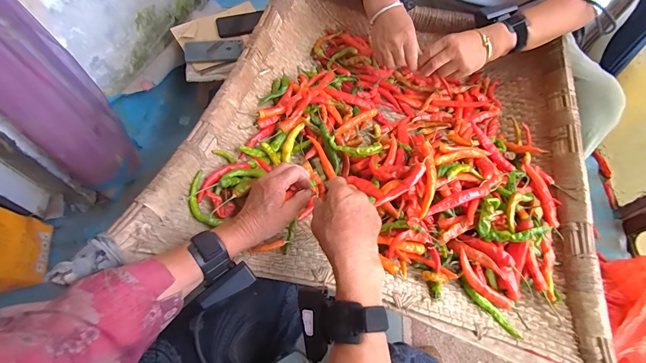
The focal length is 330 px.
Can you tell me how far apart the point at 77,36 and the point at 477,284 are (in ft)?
3.001

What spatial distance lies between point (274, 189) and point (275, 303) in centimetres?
15.4

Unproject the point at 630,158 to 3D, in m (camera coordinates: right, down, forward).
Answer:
(0.934, -0.070, 1.011)

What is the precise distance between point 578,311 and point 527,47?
0.441m

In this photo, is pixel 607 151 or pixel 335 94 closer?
pixel 335 94

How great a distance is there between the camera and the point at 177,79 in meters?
1.082

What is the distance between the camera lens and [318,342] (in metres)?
0.350

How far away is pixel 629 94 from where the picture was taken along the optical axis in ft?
3.347

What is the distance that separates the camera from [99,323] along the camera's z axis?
0.318 metres

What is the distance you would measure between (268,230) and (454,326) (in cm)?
28.9

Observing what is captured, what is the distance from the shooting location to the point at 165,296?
36.7 cm

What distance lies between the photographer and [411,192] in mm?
490

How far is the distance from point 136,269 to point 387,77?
57.2 centimetres

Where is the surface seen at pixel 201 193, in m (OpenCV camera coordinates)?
(-0.174, 0.016, 0.470)

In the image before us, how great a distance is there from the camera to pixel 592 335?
457 mm

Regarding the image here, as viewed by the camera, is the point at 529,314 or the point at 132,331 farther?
the point at 529,314

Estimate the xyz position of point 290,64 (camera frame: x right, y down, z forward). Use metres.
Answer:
(-0.066, -0.237, 0.660)

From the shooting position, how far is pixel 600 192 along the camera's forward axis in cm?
103.4

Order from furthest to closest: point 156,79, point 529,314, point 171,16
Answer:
point 171,16 → point 156,79 → point 529,314

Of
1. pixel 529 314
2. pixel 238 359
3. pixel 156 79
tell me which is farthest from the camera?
pixel 156 79

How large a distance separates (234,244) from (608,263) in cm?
103.7

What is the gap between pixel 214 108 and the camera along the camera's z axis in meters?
0.502

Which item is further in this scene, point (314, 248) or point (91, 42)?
point (91, 42)
